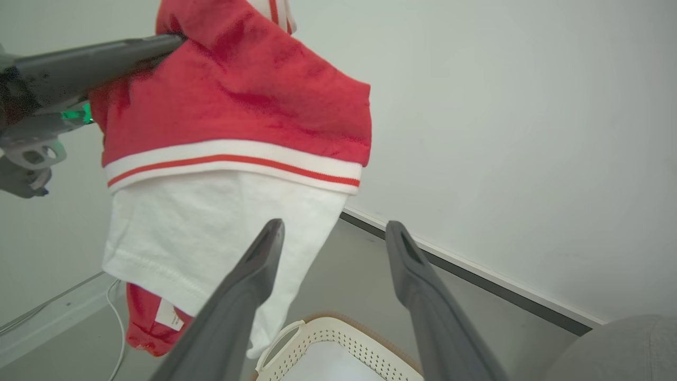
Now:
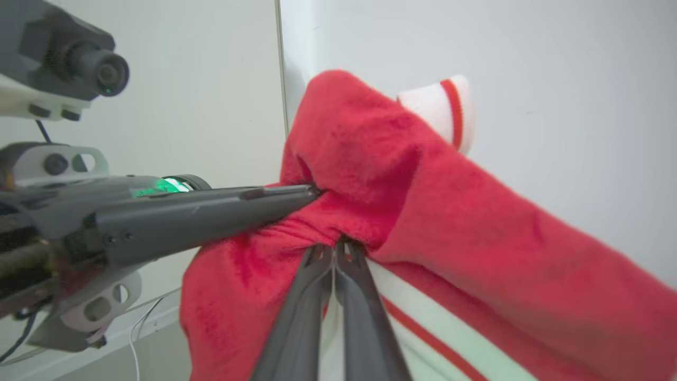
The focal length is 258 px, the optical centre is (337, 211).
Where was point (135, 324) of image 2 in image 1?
[111, 286]
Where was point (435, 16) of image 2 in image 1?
out of view
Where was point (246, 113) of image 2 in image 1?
hidden
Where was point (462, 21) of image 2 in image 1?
out of view
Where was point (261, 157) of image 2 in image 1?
hidden
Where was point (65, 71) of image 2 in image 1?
out of view
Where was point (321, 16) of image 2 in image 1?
out of view
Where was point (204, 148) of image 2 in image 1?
hidden
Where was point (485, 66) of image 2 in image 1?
out of view
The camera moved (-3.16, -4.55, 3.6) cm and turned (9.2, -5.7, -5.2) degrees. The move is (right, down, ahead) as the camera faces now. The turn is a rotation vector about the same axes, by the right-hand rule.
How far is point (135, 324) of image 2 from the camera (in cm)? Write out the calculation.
Same point in image 1: (111, 286)
Lens distortion: too large to triangulate
Depth ≈ 76.6 cm
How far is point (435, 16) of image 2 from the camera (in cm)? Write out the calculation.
Same point in image 1: out of view, so can't triangulate
Depth ≈ 56.3 cm
